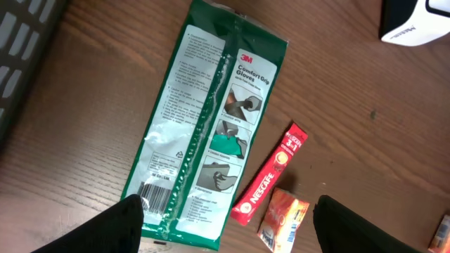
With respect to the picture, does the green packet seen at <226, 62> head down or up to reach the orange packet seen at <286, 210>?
down
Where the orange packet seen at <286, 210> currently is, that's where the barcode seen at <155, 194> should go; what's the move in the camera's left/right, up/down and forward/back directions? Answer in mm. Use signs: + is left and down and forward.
-159, +25, +16
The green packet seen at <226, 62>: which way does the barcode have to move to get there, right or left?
right
